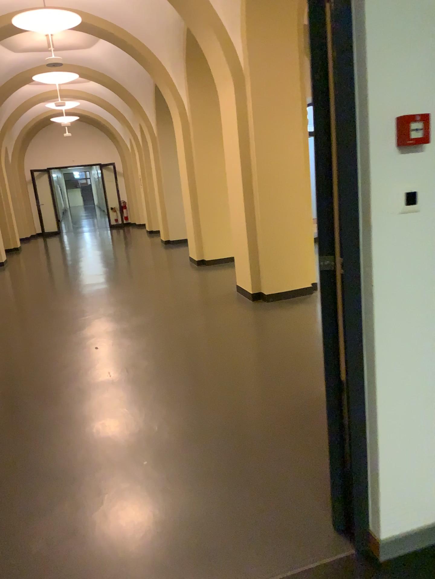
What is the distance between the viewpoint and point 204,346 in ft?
13.7

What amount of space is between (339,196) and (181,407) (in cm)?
196

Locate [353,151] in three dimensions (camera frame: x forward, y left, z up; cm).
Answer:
(149, -42, 41)

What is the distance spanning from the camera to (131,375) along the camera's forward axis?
3672 millimetres

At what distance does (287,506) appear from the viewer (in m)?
2.08

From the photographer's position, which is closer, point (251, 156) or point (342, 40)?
point (342, 40)

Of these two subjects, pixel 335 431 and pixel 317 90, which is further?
pixel 335 431

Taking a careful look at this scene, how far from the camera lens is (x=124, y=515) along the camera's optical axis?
2121 mm

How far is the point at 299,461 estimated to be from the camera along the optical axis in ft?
7.83

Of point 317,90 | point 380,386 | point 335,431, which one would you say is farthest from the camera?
point 335,431

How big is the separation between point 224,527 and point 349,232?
131 cm

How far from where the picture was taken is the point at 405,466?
1.70 meters

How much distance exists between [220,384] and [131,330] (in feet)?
5.48

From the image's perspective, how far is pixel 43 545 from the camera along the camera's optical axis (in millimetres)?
1998

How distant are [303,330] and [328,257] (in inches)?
106

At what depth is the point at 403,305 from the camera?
5.05ft

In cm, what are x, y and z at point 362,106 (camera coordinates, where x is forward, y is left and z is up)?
(142, -43, 52)

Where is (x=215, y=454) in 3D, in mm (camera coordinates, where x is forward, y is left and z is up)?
(2527, 7, -901)

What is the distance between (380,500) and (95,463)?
1.50 m

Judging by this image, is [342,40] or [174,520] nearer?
[342,40]

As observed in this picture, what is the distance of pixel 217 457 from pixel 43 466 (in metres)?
0.94

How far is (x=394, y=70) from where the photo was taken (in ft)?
4.66

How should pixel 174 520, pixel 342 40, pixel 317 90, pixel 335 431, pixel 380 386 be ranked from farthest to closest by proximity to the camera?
pixel 174 520, pixel 335 431, pixel 380 386, pixel 317 90, pixel 342 40
